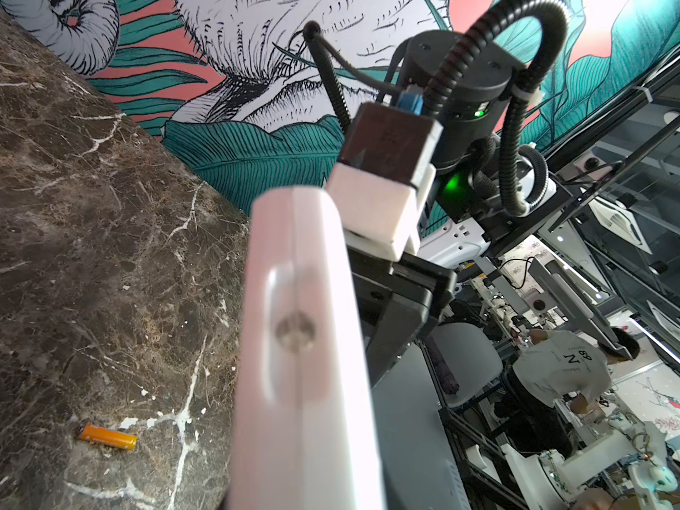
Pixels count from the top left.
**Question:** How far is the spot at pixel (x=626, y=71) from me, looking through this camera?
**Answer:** 64.4 cm

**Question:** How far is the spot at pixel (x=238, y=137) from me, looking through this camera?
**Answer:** 62.8 cm

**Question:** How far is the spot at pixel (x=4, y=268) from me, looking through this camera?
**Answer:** 24.7 cm

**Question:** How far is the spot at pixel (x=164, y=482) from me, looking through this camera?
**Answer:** 26.1 cm

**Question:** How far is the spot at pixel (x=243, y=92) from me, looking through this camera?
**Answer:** 58.4 cm

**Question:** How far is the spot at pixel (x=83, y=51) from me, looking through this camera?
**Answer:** 51.8 cm

